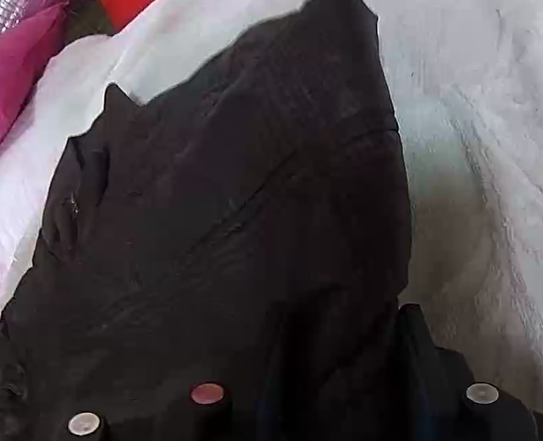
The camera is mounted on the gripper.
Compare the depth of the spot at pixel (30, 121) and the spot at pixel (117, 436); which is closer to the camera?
spot at pixel (117, 436)

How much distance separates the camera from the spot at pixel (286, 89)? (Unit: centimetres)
15.7

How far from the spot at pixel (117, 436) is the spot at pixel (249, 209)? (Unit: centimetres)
10.3

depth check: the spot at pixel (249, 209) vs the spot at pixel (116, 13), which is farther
spot at pixel (116, 13)

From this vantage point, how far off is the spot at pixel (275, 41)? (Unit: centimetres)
16.8

